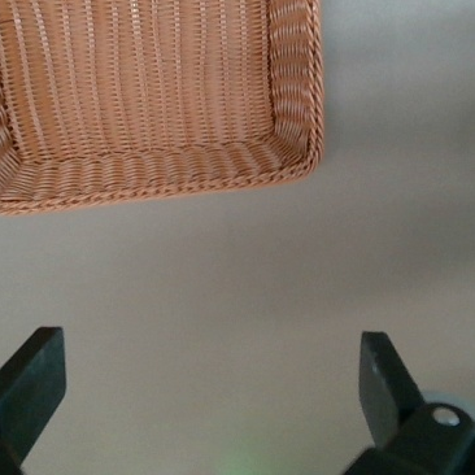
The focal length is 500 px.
the brown wicker basket located at [118, 62] depth along approach from the fingertips: 36 centimetres
the brown wicker basket located at [118, 62] in-plane gripper correction: 12 centimetres to the left, 14 centimetres up
